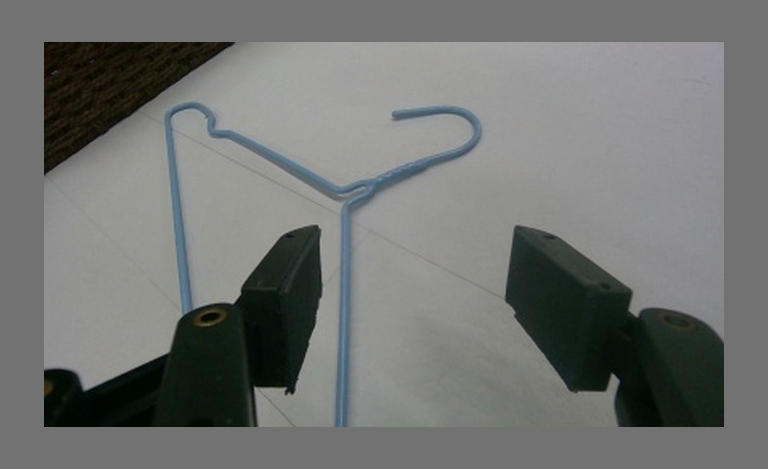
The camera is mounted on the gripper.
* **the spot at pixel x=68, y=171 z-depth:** 28.8 cm.
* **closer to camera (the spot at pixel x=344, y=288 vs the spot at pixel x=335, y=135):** The spot at pixel x=344, y=288.
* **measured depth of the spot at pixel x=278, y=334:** 7.1 cm.
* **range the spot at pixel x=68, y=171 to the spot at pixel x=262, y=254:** 22.5 cm.
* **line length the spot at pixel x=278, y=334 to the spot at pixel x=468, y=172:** 15.5 cm.
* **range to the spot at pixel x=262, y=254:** 19.5 cm.
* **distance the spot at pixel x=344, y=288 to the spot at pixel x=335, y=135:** 12.0 cm.
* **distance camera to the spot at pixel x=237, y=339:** 6.1 cm.
